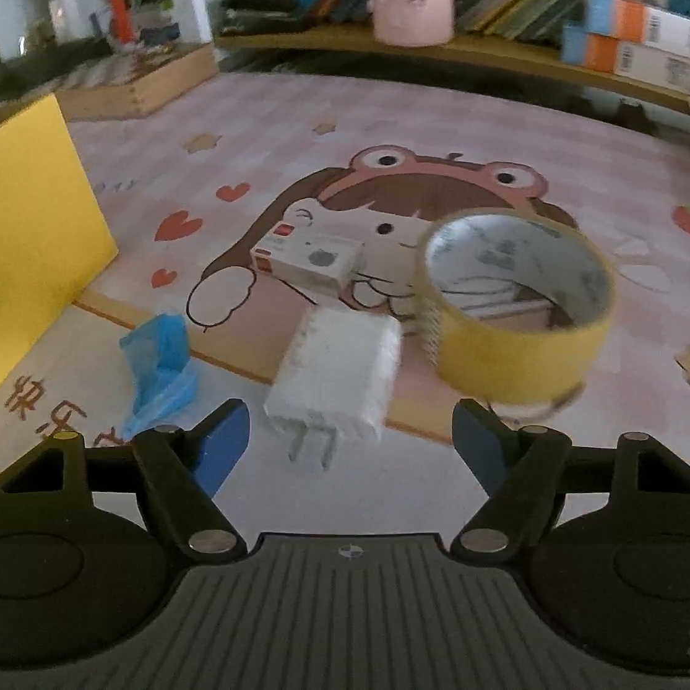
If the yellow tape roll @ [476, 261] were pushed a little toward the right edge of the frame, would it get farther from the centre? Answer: yes
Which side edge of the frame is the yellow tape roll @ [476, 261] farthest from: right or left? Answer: left
